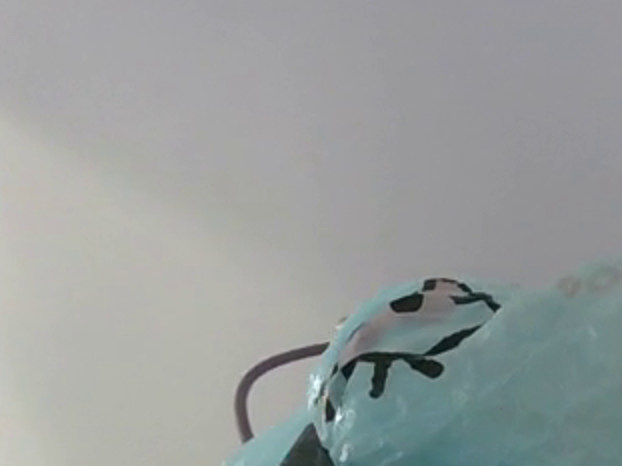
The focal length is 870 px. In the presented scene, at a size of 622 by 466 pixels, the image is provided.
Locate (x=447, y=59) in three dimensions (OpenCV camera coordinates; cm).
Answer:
(12.9, -16.1, 83.0)

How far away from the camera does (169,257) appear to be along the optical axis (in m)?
0.933

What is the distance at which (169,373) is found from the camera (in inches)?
36.81

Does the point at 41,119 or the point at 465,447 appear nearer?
the point at 465,447

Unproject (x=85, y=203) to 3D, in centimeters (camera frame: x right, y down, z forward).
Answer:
(-24.4, -3.0, 96.9)

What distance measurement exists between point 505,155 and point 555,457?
0.724m

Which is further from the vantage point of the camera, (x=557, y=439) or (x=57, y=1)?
(x=57, y=1)

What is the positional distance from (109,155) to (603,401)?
0.886m

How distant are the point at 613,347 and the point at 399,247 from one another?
72.8 centimetres

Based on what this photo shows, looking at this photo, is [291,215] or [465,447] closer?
[465,447]

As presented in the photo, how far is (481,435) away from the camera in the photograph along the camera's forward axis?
0.113 metres

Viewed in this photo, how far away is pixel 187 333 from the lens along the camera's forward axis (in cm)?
92.7

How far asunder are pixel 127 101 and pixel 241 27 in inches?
5.84

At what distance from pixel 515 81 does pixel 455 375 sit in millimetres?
728

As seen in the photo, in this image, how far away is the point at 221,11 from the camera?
91.1cm

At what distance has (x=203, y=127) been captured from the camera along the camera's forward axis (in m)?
0.918

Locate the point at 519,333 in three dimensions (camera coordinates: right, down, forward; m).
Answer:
(0.030, 0.014, 0.122)

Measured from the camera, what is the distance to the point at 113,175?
956 millimetres

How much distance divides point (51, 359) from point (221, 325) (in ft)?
0.714

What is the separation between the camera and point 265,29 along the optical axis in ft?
2.932

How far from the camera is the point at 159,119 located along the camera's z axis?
3.072 feet
